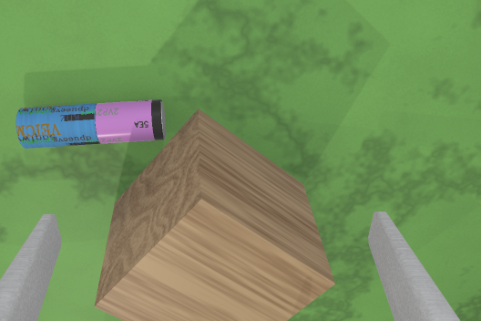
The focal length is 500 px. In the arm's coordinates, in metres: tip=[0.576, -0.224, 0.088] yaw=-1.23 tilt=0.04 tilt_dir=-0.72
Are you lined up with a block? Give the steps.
Block: pixel (211, 246)
Where the gripper would land: (205, 88)
Offset right in the picture ≈ 0.000 m
Offset up in the picture ≈ -0.026 m
Picture right, in the arm's axes = (cos(yaw), sin(yaw)) = (cos(-1.23), sin(-1.23)) = (0.334, -0.942)
Picture up, in the arm's axes = (-sin(yaw), cos(yaw)) = (0.942, 0.334)
Move = offset right × picture right + offset up × picture up = 0.000 × (0.334, -0.942) + (-0.026) × (0.942, 0.334) = (-0.024, -0.009) m
Goal = tip + move = (0.576, -0.224) + (-0.024, -0.009) = (0.552, -0.233) m
Distance to move = √((-0.024)² + (-0.009)²) = 0.026 m
Lined up (within 0.02 m)? 0.026 ≥ 0.02, so no
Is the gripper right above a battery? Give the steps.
Battery: pixel (91, 123)
Where the gripper would land: (205, 88)
Offset right in the picture ≈ -0.039 m
Offset up in the picture ≈ -0.006 m
Picture right, in the arm's axes = (cos(yaw), sin(yaw)) = (cos(-1.23), sin(-1.23)) = (0.334, -0.942)
Picture up, in the arm's axes = (-sin(yaw), cos(yaw)) = (0.942, 0.334)
Move = offset right × picture right + offset up × picture up = -0.039 × (0.334, -0.942) + (-0.006) × (0.942, 0.334) = (-0.019, 0.035) m
Goal = tip + move = (0.576, -0.224) + (-0.019, 0.035) = (0.557, -0.189) m
Distance to move = √((-0.019)² + 0.035²) = 0.040 m
Lined up (within 0.02 m)? 0.040 ≥ 0.02, so no
